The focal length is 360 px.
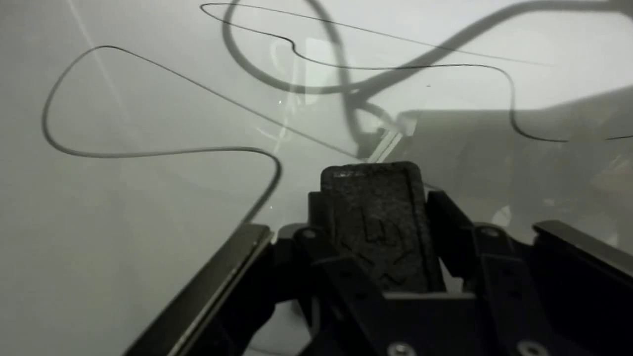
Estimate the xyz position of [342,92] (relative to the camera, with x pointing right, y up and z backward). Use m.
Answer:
(0.021, 0.066, -0.279)

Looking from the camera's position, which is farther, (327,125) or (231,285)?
(327,125)

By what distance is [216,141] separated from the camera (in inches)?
9.70

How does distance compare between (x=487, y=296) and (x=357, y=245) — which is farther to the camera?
(x=357, y=245)

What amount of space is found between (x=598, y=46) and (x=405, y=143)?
21.8cm

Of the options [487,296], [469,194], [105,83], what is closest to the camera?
[487,296]

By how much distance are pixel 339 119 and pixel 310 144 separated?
32 millimetres

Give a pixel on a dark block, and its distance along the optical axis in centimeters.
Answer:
(384, 224), 15.5 centimeters

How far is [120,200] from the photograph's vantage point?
21.7 centimetres

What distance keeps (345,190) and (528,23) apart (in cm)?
29.6

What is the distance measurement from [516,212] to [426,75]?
135 millimetres

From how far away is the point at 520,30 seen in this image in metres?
0.332

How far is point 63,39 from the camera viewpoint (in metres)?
0.325

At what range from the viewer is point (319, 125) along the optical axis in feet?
0.840

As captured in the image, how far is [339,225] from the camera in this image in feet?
0.510

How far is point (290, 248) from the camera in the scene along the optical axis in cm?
12.2

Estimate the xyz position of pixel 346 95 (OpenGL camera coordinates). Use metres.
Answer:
(0.024, 0.063, -0.277)

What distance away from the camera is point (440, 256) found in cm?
15.6
